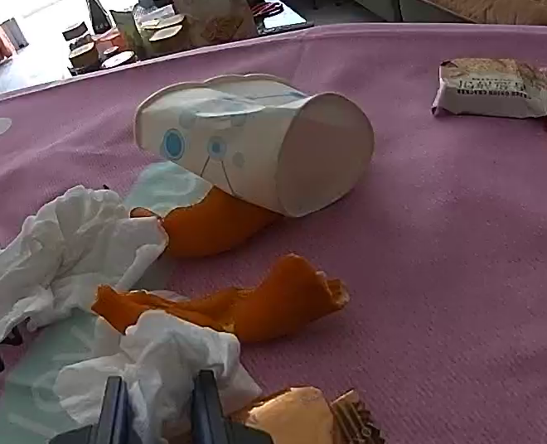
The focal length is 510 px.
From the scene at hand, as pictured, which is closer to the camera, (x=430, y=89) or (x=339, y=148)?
(x=339, y=148)

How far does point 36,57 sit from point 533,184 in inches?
133.85

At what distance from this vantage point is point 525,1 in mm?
1000

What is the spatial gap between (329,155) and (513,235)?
0.069 meters

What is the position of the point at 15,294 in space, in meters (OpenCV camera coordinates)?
(-0.099, 0.028, 0.178)

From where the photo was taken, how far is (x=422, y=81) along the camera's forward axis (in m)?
0.237

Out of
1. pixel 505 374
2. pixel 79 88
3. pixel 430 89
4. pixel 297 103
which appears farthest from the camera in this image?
pixel 79 88

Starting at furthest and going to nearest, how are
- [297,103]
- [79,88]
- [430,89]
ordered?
[79,88] > [430,89] > [297,103]

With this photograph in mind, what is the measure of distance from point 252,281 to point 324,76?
0.135 metres

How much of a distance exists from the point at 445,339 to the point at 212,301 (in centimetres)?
7.0

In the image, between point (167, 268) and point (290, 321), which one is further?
point (167, 268)

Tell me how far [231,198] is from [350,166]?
0.144ft

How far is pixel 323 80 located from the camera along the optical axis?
10.08 inches

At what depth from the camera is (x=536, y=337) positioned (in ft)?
0.433

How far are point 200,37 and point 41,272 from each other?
905mm

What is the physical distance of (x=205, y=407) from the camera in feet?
0.312

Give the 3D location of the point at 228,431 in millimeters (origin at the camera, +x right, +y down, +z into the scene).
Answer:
(-7, 38, 88)

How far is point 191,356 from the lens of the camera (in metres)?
0.108

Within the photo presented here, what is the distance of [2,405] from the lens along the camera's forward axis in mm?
151

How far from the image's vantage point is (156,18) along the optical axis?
3.806ft

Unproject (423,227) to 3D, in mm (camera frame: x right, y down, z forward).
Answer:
(52, 1, 171)

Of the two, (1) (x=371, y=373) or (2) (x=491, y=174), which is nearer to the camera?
(1) (x=371, y=373)

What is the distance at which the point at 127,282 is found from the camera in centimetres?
17.2
